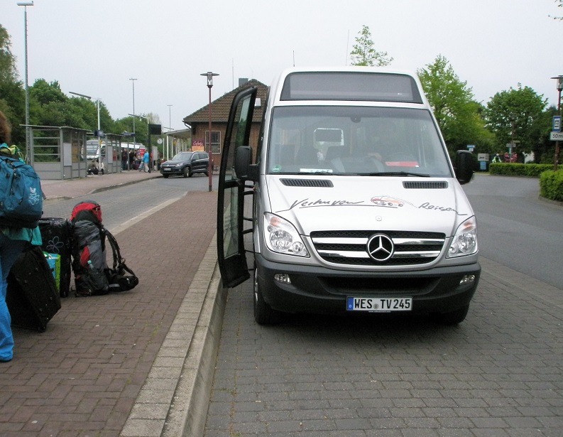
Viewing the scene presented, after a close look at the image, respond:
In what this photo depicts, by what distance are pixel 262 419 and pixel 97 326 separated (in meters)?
2.06

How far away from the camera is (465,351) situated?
18.6 ft

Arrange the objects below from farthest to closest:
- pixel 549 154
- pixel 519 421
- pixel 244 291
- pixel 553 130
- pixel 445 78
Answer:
pixel 445 78 > pixel 549 154 > pixel 553 130 > pixel 244 291 > pixel 519 421

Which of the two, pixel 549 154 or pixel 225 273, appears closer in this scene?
pixel 225 273

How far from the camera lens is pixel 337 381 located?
4.88 meters

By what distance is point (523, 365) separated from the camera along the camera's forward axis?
528cm

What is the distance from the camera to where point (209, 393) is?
4.62 meters

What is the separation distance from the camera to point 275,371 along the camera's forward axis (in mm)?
5113

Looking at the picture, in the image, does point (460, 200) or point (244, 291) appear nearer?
point (460, 200)

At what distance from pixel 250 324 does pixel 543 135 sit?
58616mm

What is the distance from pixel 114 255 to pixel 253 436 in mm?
3695

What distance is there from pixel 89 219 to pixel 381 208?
10.0 ft

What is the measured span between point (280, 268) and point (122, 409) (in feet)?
7.07

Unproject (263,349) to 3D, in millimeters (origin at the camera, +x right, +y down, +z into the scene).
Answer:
(-151, 1108, 5699)

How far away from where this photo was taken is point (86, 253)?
6750mm

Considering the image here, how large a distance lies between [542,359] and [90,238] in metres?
4.36

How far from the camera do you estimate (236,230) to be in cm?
766

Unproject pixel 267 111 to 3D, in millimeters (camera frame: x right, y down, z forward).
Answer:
(-156, -1178, 7383)

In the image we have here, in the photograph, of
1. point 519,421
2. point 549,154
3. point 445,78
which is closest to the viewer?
point 519,421

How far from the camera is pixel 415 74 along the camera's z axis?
297 inches

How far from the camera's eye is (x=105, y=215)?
1744 cm

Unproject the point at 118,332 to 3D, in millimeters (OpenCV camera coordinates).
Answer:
(-1318, 921, 5449)

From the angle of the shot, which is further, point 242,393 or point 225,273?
point 225,273
